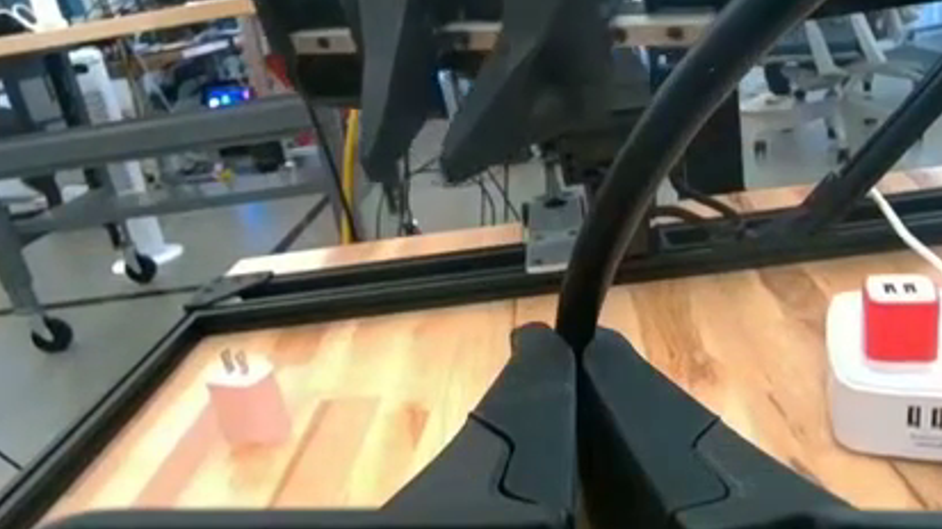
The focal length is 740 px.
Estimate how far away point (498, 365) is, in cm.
50.0
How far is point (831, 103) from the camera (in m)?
2.997
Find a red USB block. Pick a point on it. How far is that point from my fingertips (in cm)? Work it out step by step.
Where the fingertips would meet: pixel (578, 364), depth: about 11.0 cm
Red USB block: pixel (902, 297), depth: about 36.5 cm
Forward = object depth - fingertip depth = 36.5 - 11.0 = 25.5 cm
Right of the fingertips: about 18.5 cm
Down from the fingertips: about 1.2 cm
Total distance = sqrt(forward^2 + right^2 + down^2) = sqrt(25.5^2 + 18.5^2 + 1.2^2) = 31.5 cm
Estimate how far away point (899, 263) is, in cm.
54.6
